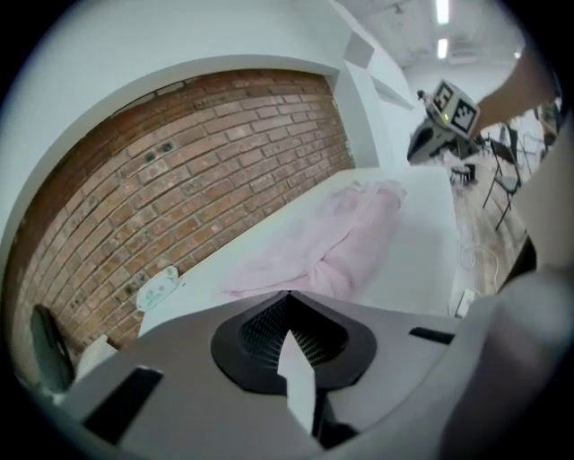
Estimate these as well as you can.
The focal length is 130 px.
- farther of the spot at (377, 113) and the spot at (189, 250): spot at (377, 113)
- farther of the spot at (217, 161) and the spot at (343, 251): spot at (217, 161)
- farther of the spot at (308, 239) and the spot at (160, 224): spot at (160, 224)
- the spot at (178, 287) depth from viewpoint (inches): 14.2
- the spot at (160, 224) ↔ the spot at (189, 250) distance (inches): 5.7
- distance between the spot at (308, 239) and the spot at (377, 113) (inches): 44.5
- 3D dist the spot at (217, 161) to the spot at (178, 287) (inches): 18.7
